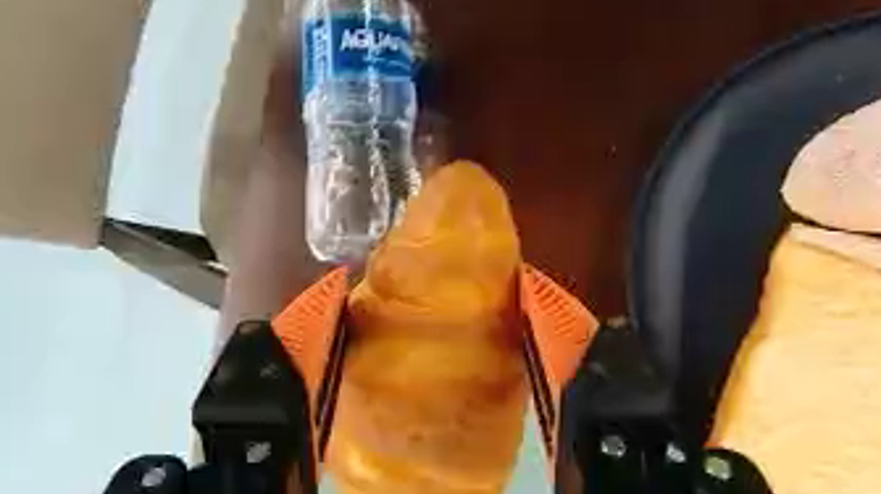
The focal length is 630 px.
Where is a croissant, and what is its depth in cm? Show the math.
Pixel: (427, 424)
Edge pixels: (345, 370), (524, 398)
Apparent size = sqrt((524 - 345)**2 + (398 - 370)**2) = 181 px
Physical size ~ 4.7 cm
Distance = focal length * physical size / apparent size = 630 * 4.7 / 181 = 16.4 cm
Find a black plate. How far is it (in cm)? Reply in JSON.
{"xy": [708, 214], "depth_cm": 31.2}
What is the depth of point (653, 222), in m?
0.31
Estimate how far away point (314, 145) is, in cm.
34.3
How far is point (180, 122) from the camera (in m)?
1.35
